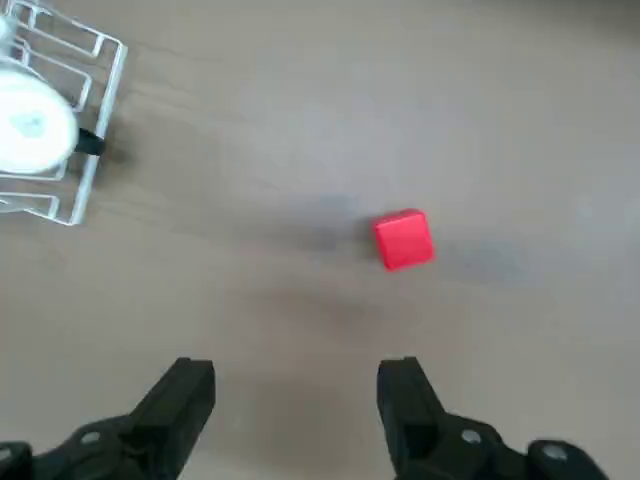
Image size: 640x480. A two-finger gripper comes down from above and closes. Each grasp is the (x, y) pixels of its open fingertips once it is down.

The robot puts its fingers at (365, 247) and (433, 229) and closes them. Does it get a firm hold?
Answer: Yes

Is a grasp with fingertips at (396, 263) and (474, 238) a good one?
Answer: No

